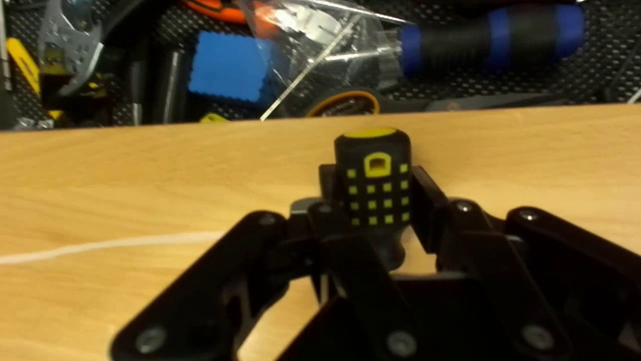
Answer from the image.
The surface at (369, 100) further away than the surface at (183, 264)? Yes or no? Yes
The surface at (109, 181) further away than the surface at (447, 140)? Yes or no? Yes
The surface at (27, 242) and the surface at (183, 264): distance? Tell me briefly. It comes to 9.6 cm.
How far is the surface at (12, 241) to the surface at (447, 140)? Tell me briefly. My estimate is 24.2 cm.
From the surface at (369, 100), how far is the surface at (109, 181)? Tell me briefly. It comes to 18.1 cm.
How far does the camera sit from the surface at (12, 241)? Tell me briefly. Maybe 20.8 cm.
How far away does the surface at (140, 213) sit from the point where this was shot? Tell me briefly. 19.4 cm or so.
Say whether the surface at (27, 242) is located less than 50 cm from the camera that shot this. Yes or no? Yes
